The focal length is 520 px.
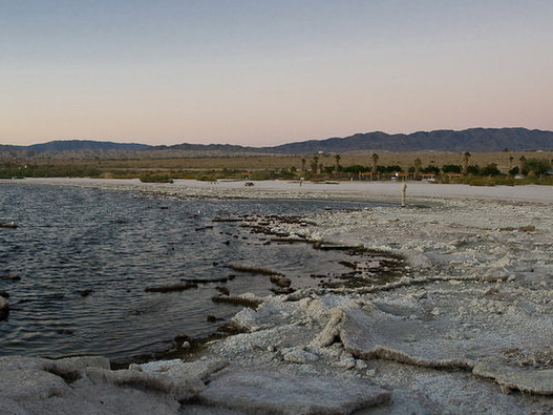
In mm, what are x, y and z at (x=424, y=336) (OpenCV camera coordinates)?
(2536, 2221, 9039)

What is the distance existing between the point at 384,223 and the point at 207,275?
13.1 metres

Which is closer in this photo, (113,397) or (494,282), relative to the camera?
(113,397)

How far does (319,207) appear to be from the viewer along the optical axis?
126 feet

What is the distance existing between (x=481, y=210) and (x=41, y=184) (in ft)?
218

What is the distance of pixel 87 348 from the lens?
9.73 metres

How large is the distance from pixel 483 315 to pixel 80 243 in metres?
17.9

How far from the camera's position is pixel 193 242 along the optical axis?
74.5 ft

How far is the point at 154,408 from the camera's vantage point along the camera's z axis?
5483 mm

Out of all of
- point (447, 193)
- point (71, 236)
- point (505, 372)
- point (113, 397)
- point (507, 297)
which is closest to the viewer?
point (113, 397)

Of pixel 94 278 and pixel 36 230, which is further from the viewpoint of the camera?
pixel 36 230

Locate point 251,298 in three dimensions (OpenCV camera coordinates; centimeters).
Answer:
(-63, 225, 1266)

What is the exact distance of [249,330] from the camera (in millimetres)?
10150

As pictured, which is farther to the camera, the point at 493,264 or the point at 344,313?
the point at 493,264

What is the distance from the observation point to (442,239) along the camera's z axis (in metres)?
20.9

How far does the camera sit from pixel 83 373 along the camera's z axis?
6032 millimetres

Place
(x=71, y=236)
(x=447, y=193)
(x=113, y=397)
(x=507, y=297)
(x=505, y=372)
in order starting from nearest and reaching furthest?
(x=113, y=397)
(x=505, y=372)
(x=507, y=297)
(x=71, y=236)
(x=447, y=193)

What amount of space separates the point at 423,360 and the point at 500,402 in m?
1.36

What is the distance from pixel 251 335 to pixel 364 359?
2.28 metres

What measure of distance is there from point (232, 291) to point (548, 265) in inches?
341

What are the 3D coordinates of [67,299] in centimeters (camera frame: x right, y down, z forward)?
(-550, 243, 1329)

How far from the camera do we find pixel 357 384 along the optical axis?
6823mm

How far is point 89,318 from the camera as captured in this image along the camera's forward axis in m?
11.6
